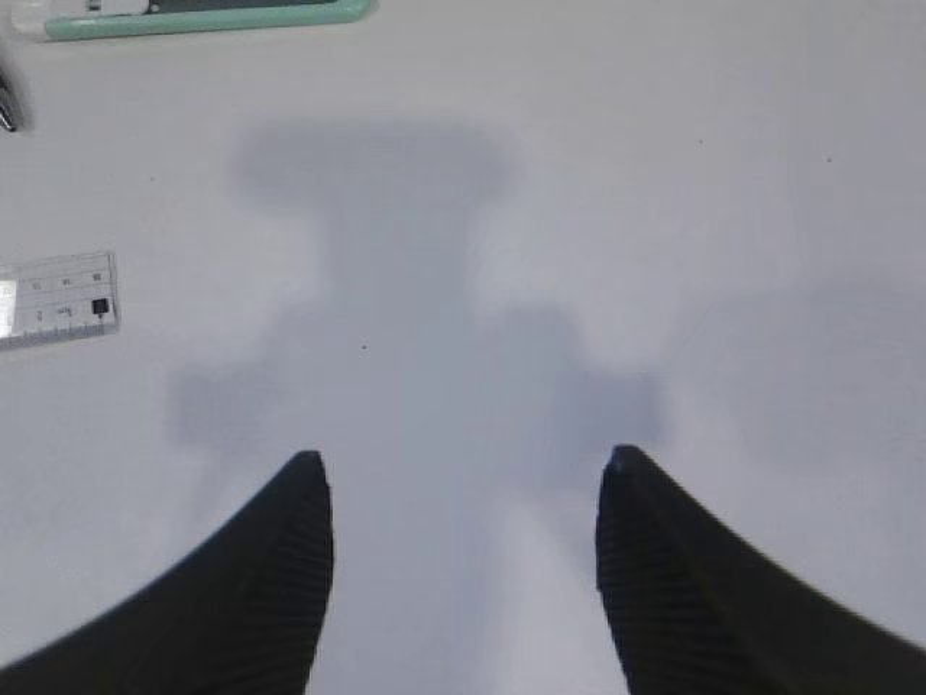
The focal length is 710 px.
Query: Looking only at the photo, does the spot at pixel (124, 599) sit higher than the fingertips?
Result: No.
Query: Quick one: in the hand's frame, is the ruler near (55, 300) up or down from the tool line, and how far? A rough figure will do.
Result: 1 inch down.
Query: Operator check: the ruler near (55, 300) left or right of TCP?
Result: Left.
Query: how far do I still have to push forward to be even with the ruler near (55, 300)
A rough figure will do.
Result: 5 inches.
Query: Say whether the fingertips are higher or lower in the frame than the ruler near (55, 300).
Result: In the frame, the fingertips appear lower than the ruler near (55, 300).
